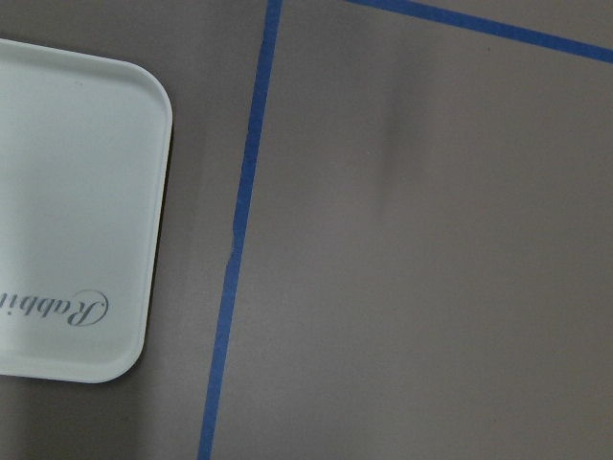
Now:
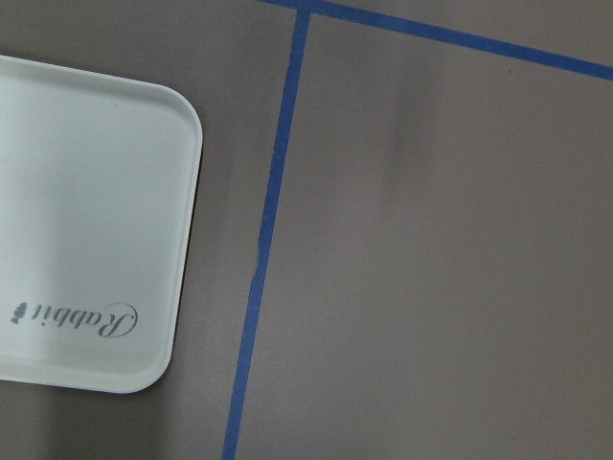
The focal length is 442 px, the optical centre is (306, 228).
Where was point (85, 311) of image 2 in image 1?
[53, 299]
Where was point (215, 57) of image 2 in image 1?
[184, 33]
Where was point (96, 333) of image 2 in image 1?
[65, 322]
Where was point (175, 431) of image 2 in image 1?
[150, 421]
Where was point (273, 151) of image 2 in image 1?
[247, 132]
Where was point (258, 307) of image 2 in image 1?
[233, 292]
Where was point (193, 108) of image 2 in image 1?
[163, 87]
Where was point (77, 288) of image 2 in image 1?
[44, 275]
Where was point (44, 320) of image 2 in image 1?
[10, 309]
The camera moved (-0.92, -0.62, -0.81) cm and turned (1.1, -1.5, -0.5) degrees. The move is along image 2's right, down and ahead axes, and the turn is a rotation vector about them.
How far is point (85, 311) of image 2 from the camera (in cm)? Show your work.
In image 1: (53, 299)
Lens distortion: small
Corrected for the turn = (53, 299) rotated by (-1.1, 1.5, 0.5) degrees = (67, 304)
Shift in x = 67 - 85 = -18 px
Pixels from centre = 67 - 306 = -239 px
Depth = (focal length × move right - pixels from centre × move ahead) / shift = (442 × (-0.92) - (-239) × (-0.81)) / (-18) = (-406.64 - 193.59) / (-18) = -600.23 / (-18) = 33.3 cm
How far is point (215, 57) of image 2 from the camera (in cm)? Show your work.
In image 1: (184, 33)
Lens distortion: small
Corrected for the turn = (184, 33) rotated by (-1.1, 1.5, 0.5) degrees = (199, 43)
Shift in x = 199 - 215 = -16 px
Pixels from centre = 199 - 306 = -107 px
Depth = (focal length × move right - pixels from centre × move ahead) / shift = (442 × (-0.92) - (-107) × (-0.81)) / (-16) = (-406.64 - 86.67) / (-16) = -493.31 / (-16) = 30.8 cm
